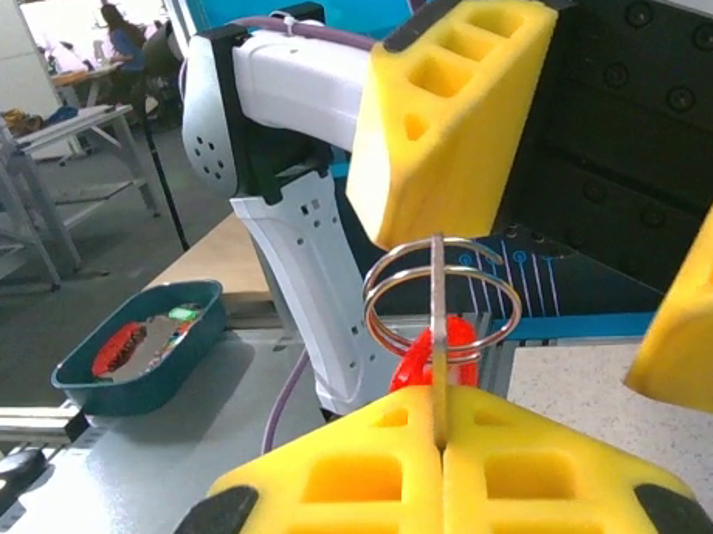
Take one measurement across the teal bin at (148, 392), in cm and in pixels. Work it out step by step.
Real size ≈ 25.0 cm
Edges: (84, 410), (217, 282)
Size in the image = √((217 - 84)² + (410 - 282)²) = 185 px
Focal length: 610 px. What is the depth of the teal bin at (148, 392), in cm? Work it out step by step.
Distance from the camera = focal length × real size / size in the image = 610 × 25.0 / 185 = 82.4 cm
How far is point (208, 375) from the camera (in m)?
0.838
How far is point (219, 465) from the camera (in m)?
0.670
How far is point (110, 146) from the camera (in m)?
3.949
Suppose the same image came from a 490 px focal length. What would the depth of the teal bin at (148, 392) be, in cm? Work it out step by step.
Distance from the camera = focal length × real size / size in the image = 490 × 25.0 / 185 = 66.2 cm
